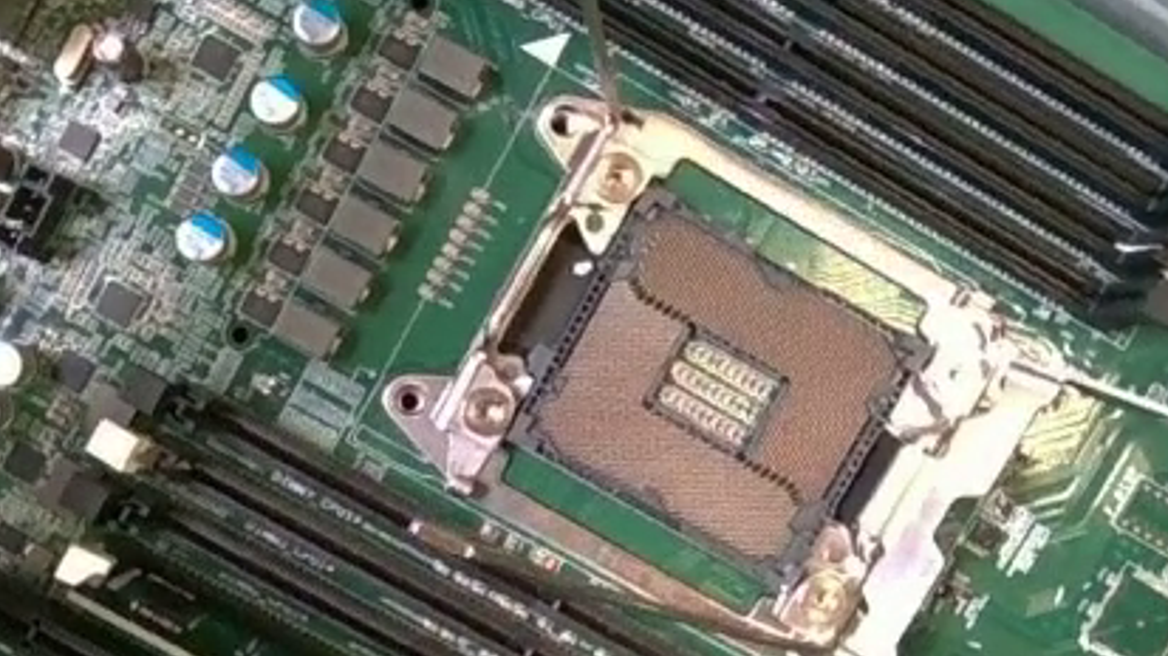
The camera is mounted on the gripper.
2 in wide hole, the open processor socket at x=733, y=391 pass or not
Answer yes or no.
No
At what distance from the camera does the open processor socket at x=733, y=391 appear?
Around 20.3 cm
